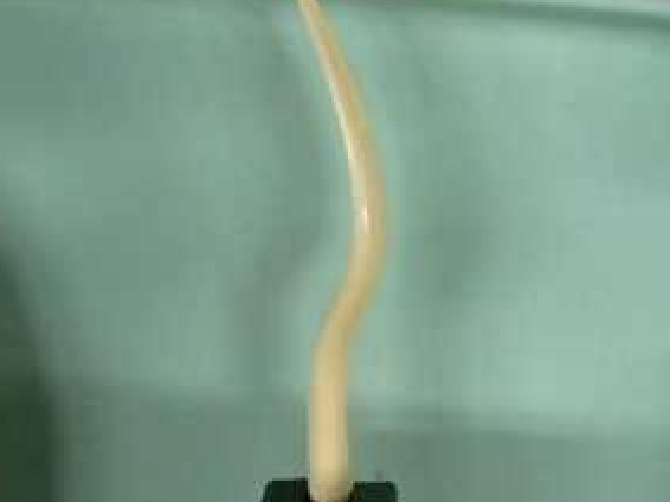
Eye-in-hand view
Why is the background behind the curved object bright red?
The background isn't red; it is a pale green.
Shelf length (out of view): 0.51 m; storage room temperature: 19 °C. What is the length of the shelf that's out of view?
0.51 m
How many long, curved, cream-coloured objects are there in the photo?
There is one long, curved, cream-coloured object.
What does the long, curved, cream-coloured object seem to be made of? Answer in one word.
Plastic
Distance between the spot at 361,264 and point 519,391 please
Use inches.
roughly 1.7 inches
